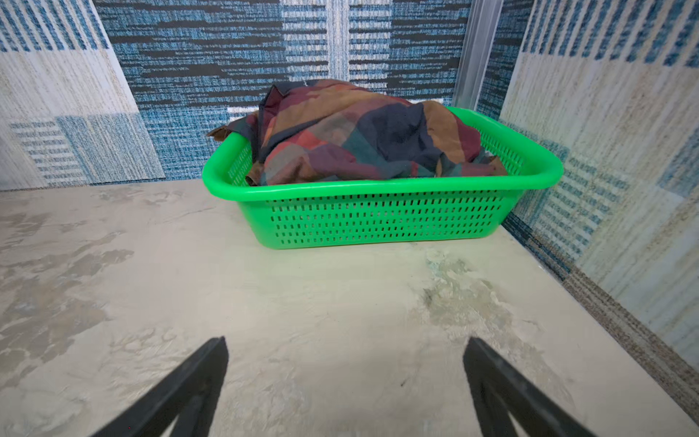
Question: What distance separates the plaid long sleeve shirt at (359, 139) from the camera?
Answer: About 245 millimeters

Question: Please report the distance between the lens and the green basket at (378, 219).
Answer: About 263 millimeters

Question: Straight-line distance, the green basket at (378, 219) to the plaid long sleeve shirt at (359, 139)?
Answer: About 80 millimeters

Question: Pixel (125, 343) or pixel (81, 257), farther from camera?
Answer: Pixel (81, 257)

